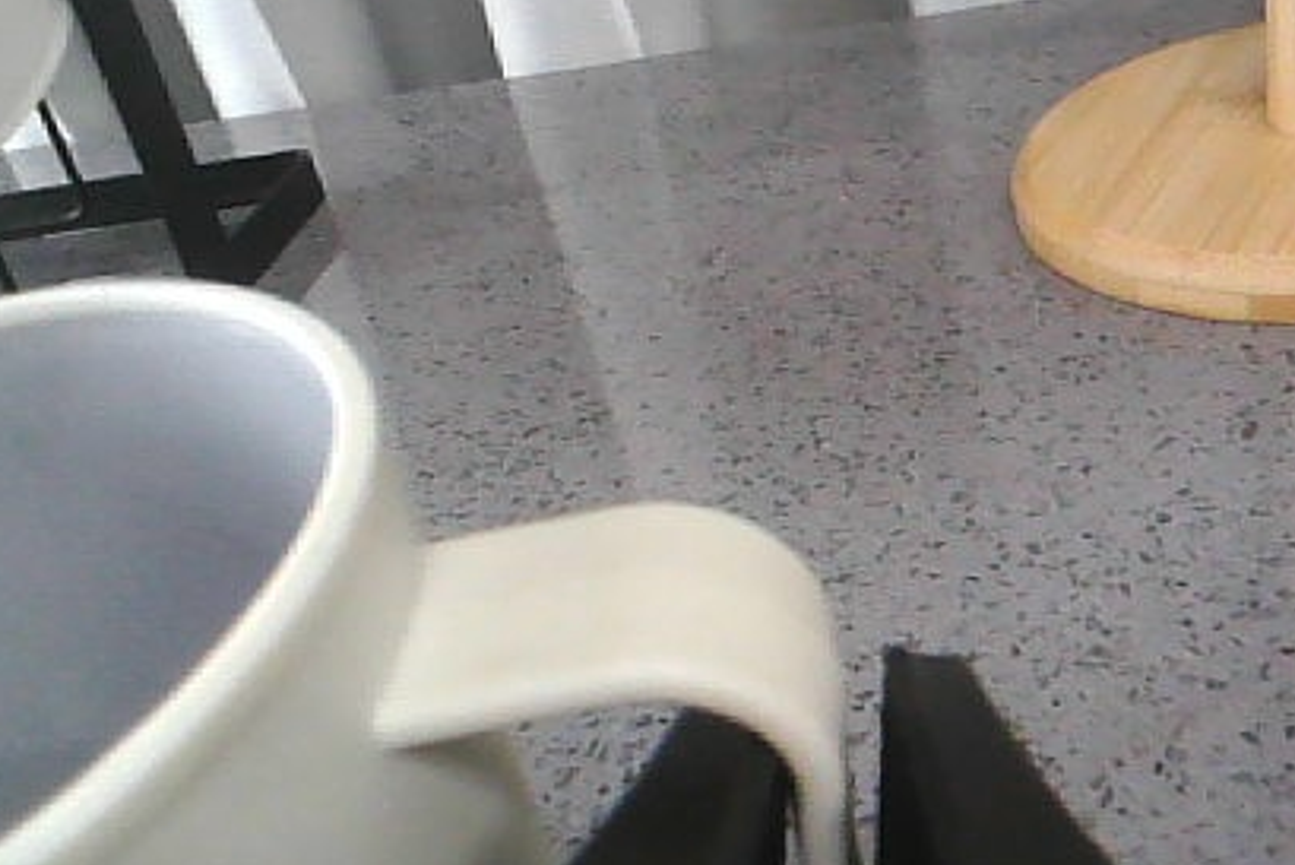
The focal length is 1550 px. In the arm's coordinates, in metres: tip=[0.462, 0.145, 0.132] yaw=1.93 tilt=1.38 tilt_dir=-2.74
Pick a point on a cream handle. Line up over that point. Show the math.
Cream handle: pixel (625, 603)
Spot straight below the gripper: (859, 816)
Offset right in the picture ≈ -0.006 m
Offset up in the picture ≈ -0.010 m (measured parallel to the ground, though from here the point appears above the landing spot)
Picture right, in the arm's axes = (cos(yaw), sin(yaw)) = (cos(1.93), sin(1.93)) = (-0.352, 0.936)
Picture up, in the arm's axes = (-sin(yaw), cos(yaw)) = (-0.936, -0.352)
Move = offset right × picture right + offset up × picture up = -0.006 × (-0.352, 0.936) + (-0.010) × (-0.936, -0.352) = (0.011, -0.002) m
Target = tip + move = (0.462, 0.145) + (0.011, -0.002) = (0.473, 0.143) m
Distance to move = √(0.011² + (-0.002)²) = 0.011 m
Lined up to begin with (within 0.02 m)? 0.011 < 0.02, so yes
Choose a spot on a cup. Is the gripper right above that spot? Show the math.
Cup: pixel (175, 790)
Spot straight below the gripper: (859, 816)
Offset right in the picture ≈ -0.022 m
Offset up in the picture ≈ -0.030 m
Picture right, in the arm's axes = (cos(yaw), sin(yaw)) = (cos(1.93), sin(1.93)) = (-0.352, 0.936)
Picture up, in the arm's axes = (-sin(yaw), cos(yaw)) = (-0.936, -0.352)
Move = offset right × picture right + offset up × picture up = -0.022 × (-0.352, 0.936) + (-0.030) × (-0.936, -0.352) = (0.036, -0.010) m
Target = tip + move = (0.462, 0.145) + (0.036, -0.010) = (0.498, 0.135) m
Distance to move = √(0.036² + (-0.010)²) = 0.037 m
Lined up (within 0.02 m)? 0.037 ≥ 0.02, so no
